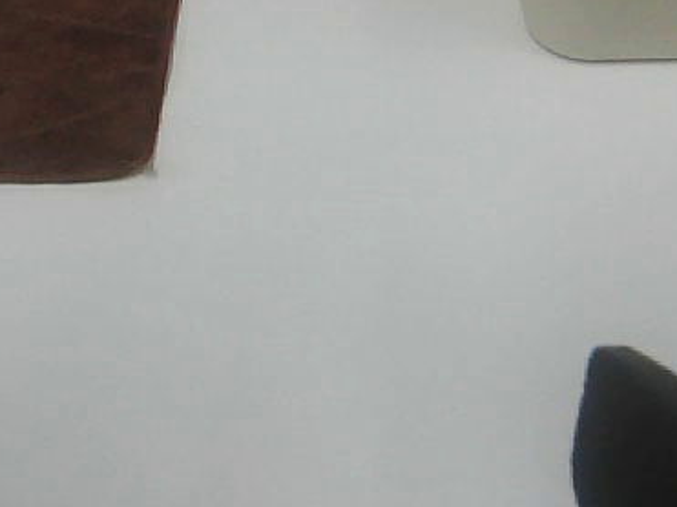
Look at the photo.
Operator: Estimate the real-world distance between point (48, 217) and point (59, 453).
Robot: 4.6 in
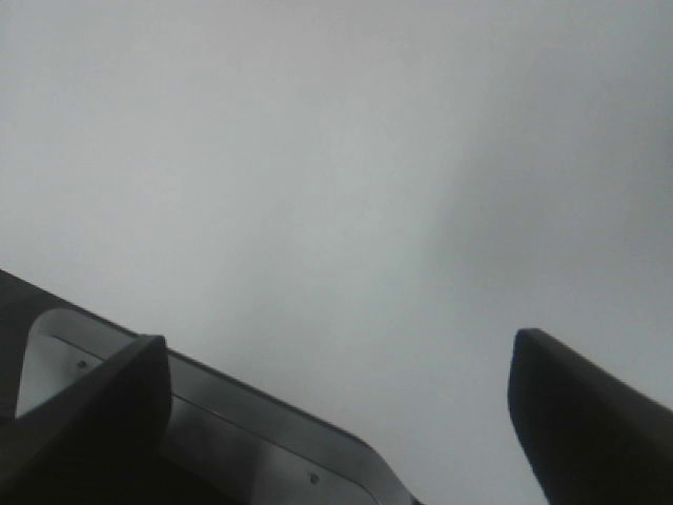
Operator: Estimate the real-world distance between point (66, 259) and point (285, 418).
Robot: 6.8 in
